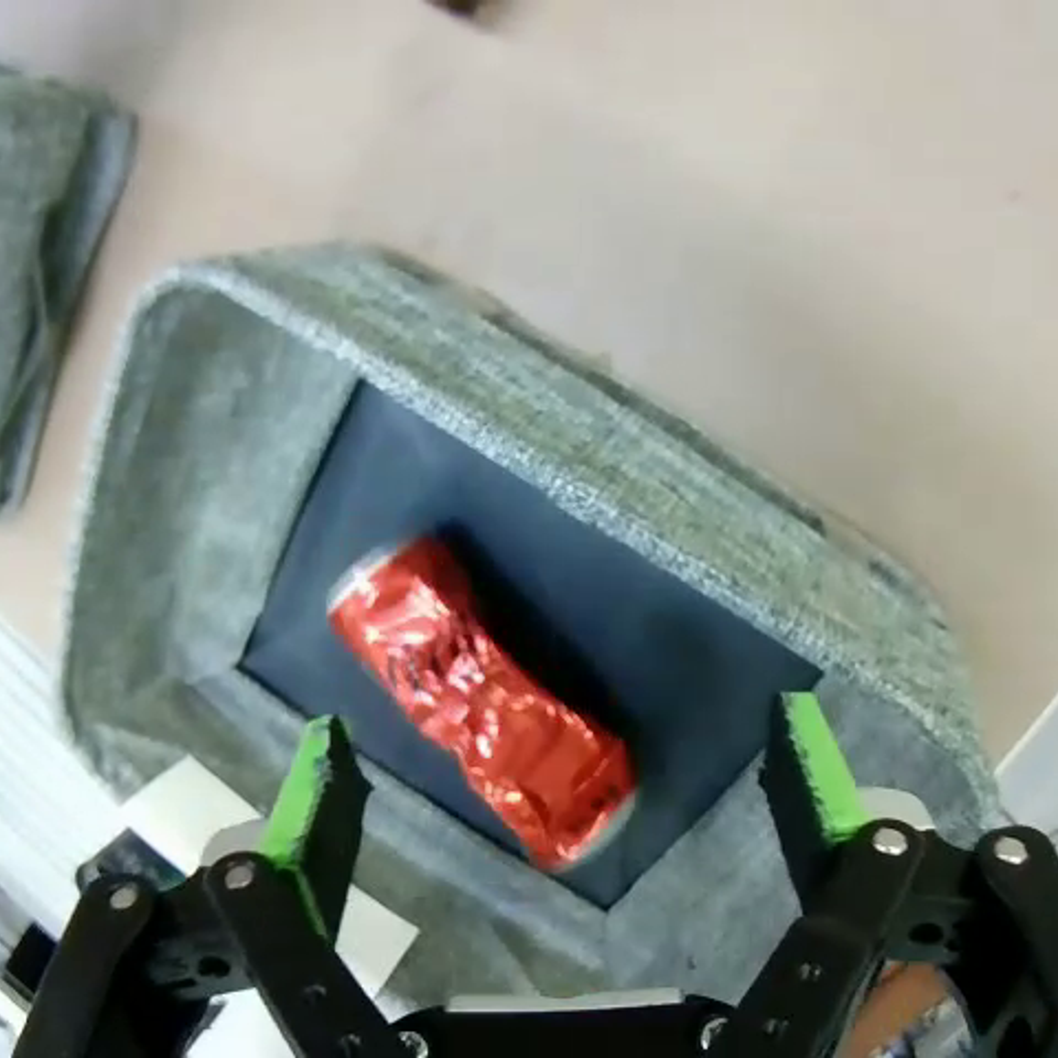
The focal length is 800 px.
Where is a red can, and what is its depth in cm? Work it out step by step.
Position in the image: (554, 772)
Edge pixels: (367, 561), (609, 838)
Apparent span = sqrt((609 - 367)^2 + (838 - 561)^2) = 368 px
Physical span: about 13.9 cm
Depth = focal length * physical span / apparent span = 800 * 13.9 / 368 = 30.2 cm
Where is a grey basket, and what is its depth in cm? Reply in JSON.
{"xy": [36, 155], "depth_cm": 24.0}
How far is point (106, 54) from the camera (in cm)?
27.8
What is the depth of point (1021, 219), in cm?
22.2
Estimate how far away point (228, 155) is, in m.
0.280
